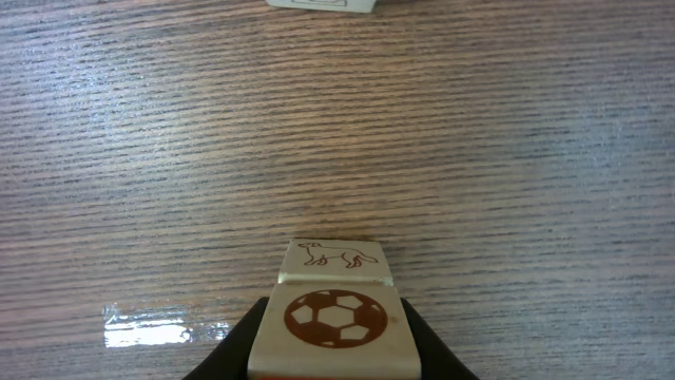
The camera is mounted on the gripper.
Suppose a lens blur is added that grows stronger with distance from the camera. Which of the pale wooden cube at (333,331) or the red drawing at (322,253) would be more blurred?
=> the red drawing
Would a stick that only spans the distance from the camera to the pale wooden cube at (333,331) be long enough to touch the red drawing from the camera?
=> no
